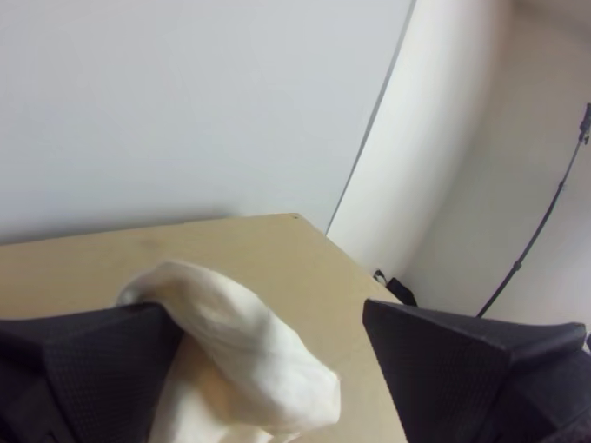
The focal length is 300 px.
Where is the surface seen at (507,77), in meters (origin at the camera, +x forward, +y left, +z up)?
(1.161, -1.144, 0.767)

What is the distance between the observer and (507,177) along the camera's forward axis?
4.119 feet

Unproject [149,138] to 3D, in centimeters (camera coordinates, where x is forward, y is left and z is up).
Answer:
(44.0, 23.9, 14.0)

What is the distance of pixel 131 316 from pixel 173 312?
0.02m

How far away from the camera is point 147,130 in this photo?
0.43 meters

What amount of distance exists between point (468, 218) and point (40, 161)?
1.74m

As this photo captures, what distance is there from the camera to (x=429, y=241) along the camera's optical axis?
164.3 centimetres

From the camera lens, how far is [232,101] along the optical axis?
50.4cm

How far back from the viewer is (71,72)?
0.972 feet

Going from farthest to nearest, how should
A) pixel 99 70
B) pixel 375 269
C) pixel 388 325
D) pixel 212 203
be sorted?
pixel 375 269
pixel 212 203
pixel 99 70
pixel 388 325

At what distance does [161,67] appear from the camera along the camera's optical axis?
386 mm

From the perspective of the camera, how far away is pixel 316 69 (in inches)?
22.86

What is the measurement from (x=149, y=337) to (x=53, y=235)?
19.46 inches

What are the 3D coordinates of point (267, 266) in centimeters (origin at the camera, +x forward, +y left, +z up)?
(43.2, 4.1, -6.5)

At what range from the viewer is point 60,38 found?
0.26 metres

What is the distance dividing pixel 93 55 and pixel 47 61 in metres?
0.07

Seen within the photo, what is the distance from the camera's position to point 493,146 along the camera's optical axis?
1.30 m

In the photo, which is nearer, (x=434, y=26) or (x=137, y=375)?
(x=137, y=375)

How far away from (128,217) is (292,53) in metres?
0.44

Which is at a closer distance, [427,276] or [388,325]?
[388,325]

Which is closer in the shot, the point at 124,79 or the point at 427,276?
the point at 124,79

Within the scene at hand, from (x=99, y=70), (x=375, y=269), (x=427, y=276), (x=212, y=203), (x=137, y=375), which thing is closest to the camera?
(x=137, y=375)

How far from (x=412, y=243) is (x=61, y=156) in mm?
1585
